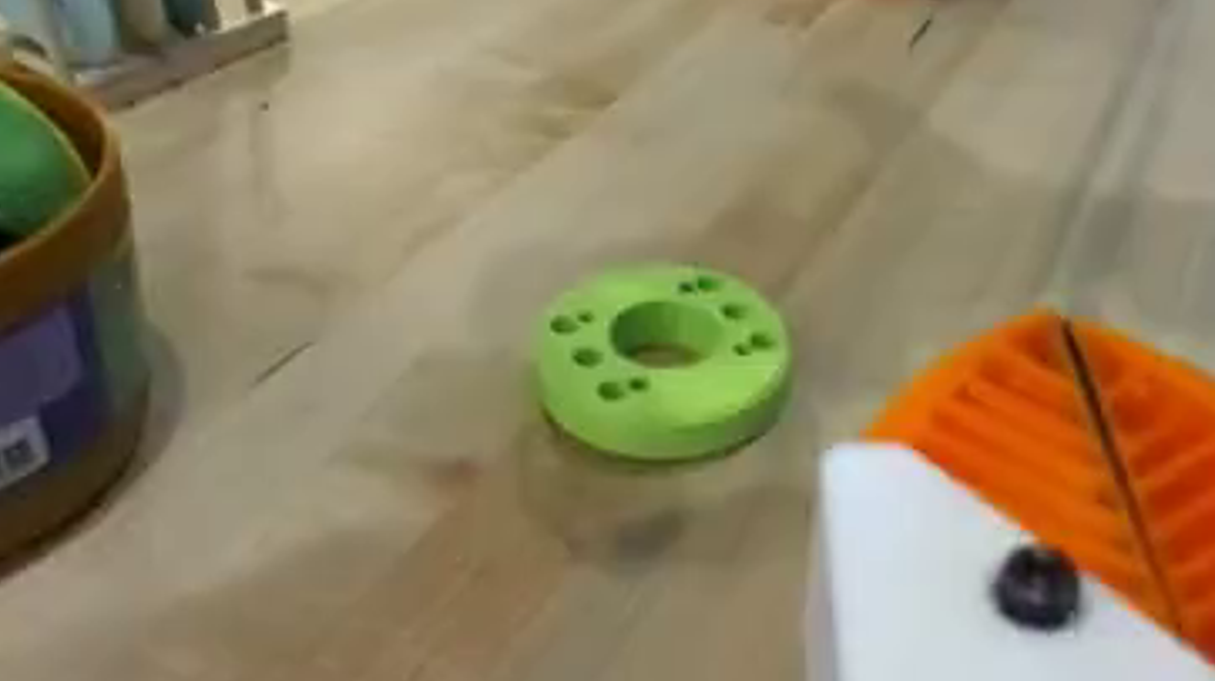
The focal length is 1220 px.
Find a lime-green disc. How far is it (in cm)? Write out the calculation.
Pixel: (662, 353)
Opposite edges: (535, 362), (790, 362)
Apparent span = 790 - 535 = 255 px
Real span ≈ 8.5 cm
Depth = focal length · real span / apparent span = 1220 · 8.5 / 255 = 40.7 cm
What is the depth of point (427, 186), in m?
0.524
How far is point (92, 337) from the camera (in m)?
0.334
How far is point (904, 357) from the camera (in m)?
0.452
